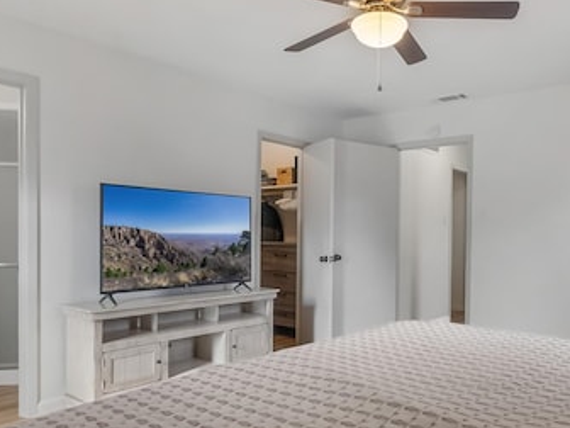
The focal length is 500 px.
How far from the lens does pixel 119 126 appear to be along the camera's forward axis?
12.4 ft

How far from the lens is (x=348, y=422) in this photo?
1279 mm

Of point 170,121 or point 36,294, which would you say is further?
point 170,121

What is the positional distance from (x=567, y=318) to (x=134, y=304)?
3.33 metres

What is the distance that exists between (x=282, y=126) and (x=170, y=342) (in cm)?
221

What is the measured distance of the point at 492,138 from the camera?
436 centimetres

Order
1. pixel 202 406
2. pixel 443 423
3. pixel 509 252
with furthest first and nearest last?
pixel 509 252 > pixel 202 406 > pixel 443 423

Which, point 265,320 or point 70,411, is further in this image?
point 265,320

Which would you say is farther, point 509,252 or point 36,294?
point 509,252

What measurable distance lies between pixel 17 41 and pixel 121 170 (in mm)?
945

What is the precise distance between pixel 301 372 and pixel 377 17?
1.57 m

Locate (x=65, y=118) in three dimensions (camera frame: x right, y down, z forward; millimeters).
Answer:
(-1372, -605, 3546)

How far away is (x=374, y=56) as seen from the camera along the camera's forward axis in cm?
354

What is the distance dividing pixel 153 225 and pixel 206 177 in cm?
72

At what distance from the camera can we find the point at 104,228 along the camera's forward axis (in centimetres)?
348

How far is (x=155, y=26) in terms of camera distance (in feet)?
10.7

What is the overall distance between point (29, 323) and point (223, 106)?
2146mm

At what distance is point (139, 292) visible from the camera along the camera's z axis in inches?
149

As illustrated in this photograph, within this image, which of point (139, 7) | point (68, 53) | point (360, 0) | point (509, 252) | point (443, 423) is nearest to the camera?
point (443, 423)

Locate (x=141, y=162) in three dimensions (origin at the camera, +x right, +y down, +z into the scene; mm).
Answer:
(-1001, -365, 3887)

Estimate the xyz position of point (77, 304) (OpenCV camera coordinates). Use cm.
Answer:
(-130, 59, 347)

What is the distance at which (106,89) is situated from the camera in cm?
373

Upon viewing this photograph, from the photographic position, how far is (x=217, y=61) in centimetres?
384
